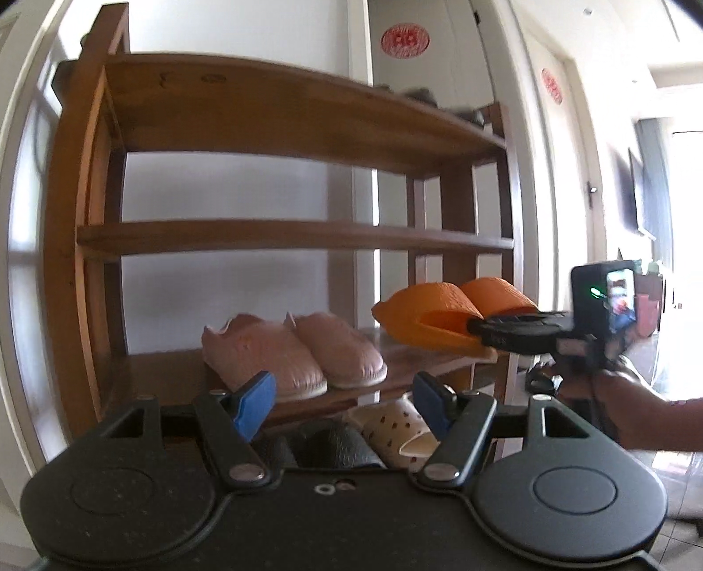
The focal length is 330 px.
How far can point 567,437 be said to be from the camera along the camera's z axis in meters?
0.072

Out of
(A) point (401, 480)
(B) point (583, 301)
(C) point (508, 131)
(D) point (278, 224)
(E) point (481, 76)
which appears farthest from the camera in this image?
(E) point (481, 76)

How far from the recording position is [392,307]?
1.251 feet

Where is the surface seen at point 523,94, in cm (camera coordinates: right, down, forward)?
(74.5, -84.5, 112.4)

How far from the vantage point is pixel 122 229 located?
247 mm

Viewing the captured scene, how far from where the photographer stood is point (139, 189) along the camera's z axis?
1.819ft

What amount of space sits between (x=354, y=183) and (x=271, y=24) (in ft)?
1.668

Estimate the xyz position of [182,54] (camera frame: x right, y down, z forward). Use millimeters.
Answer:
(-183, -255, 259)

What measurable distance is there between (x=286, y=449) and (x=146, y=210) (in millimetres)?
525

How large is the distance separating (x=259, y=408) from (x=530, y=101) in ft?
5.282

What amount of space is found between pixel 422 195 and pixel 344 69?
41.6cm

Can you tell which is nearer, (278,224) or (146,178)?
(278,224)

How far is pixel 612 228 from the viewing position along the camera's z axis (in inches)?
65.52

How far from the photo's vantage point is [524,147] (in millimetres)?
1157

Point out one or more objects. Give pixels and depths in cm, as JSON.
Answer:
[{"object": "orange slides", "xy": [439, 316], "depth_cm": 35.3}, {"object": "pink slippers", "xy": [293, 352], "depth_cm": 35.8}, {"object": "cream spotted slipper", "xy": [391, 431], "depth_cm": 48.0}, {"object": "rack", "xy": [94, 228], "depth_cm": 23.5}, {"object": "dark shoe", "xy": [333, 445], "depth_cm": 41.7}]

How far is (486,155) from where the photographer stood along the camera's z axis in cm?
59.5

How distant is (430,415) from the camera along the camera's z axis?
0.112 meters

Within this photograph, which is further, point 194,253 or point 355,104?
point 194,253
